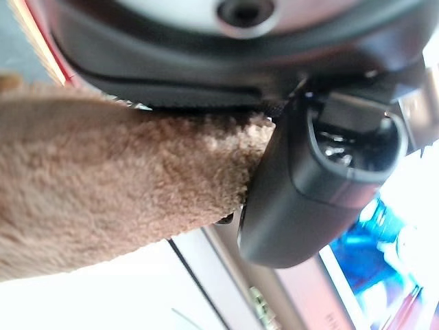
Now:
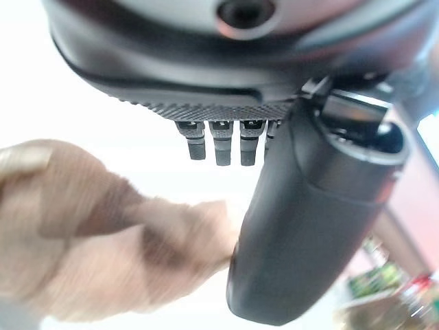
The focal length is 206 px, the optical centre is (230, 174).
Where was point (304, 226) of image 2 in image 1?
on the gripper
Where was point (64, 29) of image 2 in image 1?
on the gripper
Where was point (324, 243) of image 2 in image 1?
on the gripper
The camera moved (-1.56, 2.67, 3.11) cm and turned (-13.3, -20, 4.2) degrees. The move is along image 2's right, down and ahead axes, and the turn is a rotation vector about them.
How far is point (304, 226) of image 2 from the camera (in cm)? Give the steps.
In image 1: it moves with the camera, so can't triangulate
Depth by eye ≈ 6.1 cm
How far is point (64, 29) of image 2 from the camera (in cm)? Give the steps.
In image 1: it moves with the camera, so can't triangulate
Depth by eye ≈ 4.5 cm
